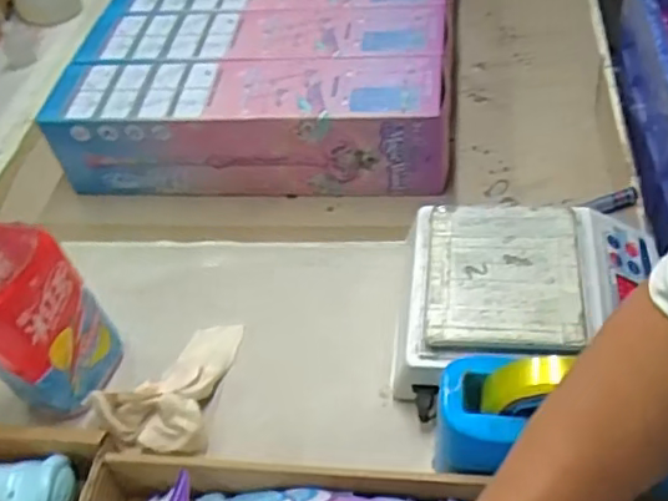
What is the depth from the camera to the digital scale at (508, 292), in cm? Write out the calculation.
Edges: (408, 258), (657, 258)
True span across the line of sight ≈ 21.7 cm
Span in the image = 657 − 408 = 249 px
Focal length ≈ 720 px
Distance from the camera = focal length × true span ÷ span in the image = 720 × 21.7 ÷ 249 = 62.7 cm
